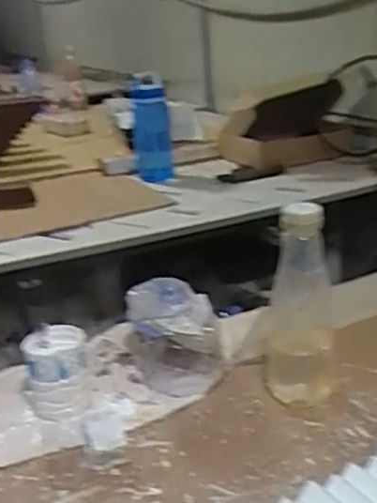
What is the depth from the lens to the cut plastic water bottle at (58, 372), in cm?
71.1
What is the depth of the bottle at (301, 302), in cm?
69.1
